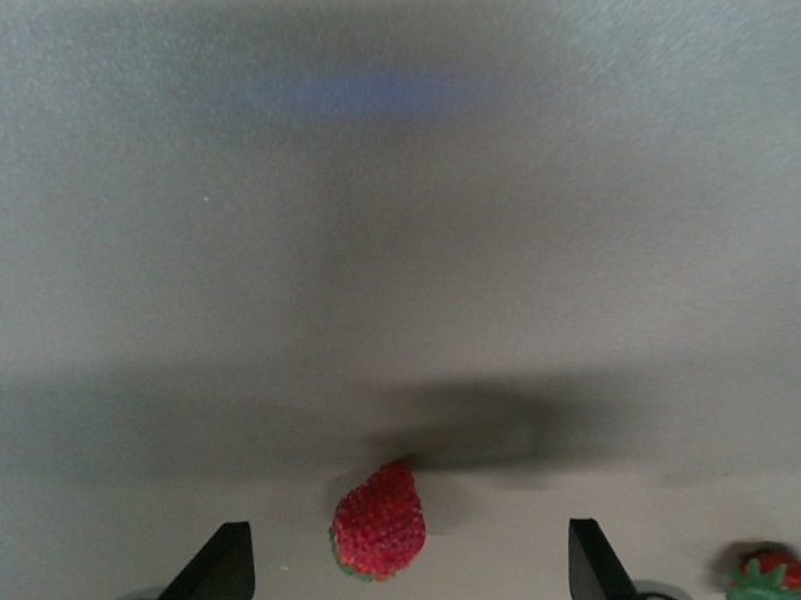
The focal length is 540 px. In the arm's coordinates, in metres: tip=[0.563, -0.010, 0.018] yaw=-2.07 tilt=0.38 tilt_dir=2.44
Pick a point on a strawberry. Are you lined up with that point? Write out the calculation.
Strawberry: at (377, 532)
Where the gripper would land: (416, 502)
Offset right in the picture ≈ -0.012 m
Offset up in the picture ≈ -0.007 m
Picture right, in the arm's axes = (cos(yaw), sin(yaw)) = (cos(-2.07), sin(-2.07)) = (-0.479, -0.878)
Picture up, in the arm's axes = (-sin(yaw), cos(yaw)) = (0.878, -0.479)
Move = offset right * picture right + offset up * picture up = -0.012 * (-0.479, -0.878) + (-0.007) * (0.878, -0.479) = (0.000, 0.014) m
Target = tip + move = (0.563, -0.010) + (0.000, 0.014) = (0.563, 0.004) m
Length of the move = sqrt(0.000^2 + 0.014^2) = 0.014 m
Lined up (within 0.02 m)? 0.014 < 0.02, so yes
